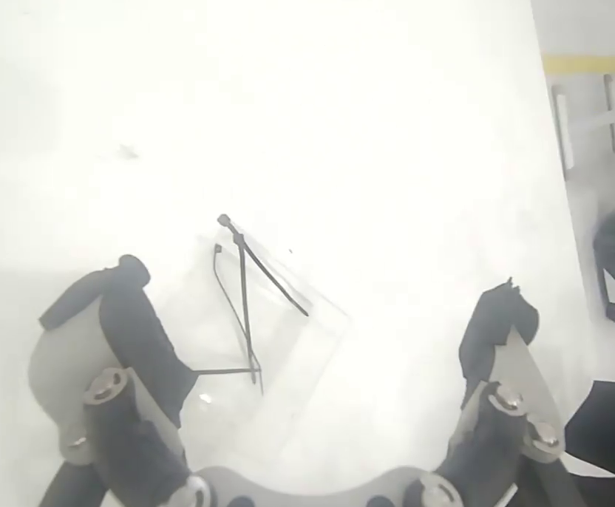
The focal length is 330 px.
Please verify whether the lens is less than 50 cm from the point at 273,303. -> Yes.
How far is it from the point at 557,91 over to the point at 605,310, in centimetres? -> The point at 557,91 and the point at 605,310 are 127.9 cm apart.
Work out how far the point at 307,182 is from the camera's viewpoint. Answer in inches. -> The point at 307,182 lies at roughly 9.4 in from the camera.
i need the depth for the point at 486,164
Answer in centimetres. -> The point at 486,164 is at a depth of 34.9 cm.
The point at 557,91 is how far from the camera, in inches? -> In this image, the depth of the point at 557,91 is roughly 70.1 in.
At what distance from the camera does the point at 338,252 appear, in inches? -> The point at 338,252 is at a depth of 9.7 in.
